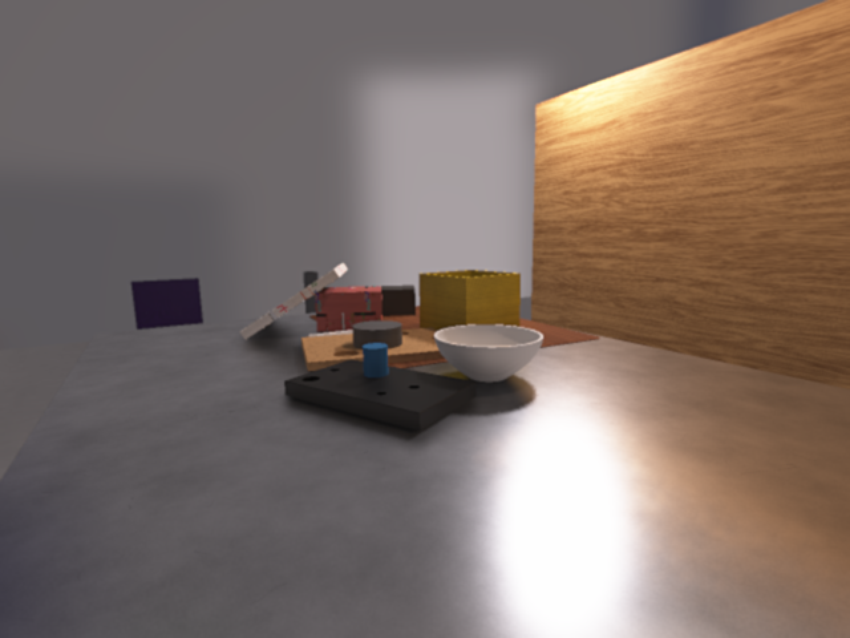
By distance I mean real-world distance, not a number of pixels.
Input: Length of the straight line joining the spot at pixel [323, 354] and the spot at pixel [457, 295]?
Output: Roughly 0.178m
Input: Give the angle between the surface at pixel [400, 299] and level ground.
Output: Roughly 90°
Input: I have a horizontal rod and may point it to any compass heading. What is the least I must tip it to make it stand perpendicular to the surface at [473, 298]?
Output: Roughly 0°
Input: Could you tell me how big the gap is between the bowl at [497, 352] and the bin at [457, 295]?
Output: Roughly 0.092m
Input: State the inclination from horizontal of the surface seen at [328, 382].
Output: Roughly 0°
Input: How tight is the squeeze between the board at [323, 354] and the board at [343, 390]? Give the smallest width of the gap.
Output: Roughly 0.012m
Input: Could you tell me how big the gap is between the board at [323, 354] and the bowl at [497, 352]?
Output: Roughly 0.031m
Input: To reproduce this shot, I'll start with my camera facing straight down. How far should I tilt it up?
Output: Roughly 80°
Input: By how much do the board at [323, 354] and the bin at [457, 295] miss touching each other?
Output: Roughly 0.007m
